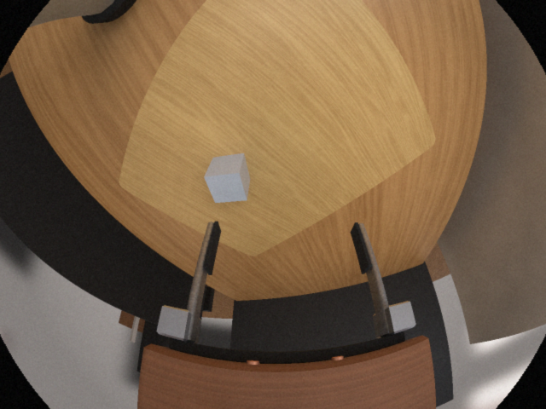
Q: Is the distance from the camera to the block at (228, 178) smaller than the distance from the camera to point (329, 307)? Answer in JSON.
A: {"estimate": true}
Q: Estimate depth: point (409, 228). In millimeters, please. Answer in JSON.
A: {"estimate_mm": 332}
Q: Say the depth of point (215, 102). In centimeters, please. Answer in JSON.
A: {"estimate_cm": 16.8}
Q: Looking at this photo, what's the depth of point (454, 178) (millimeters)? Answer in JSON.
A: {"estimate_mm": 228}
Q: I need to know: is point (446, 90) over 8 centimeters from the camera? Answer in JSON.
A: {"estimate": true}
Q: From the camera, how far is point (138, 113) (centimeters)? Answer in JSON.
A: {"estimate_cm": 16.6}
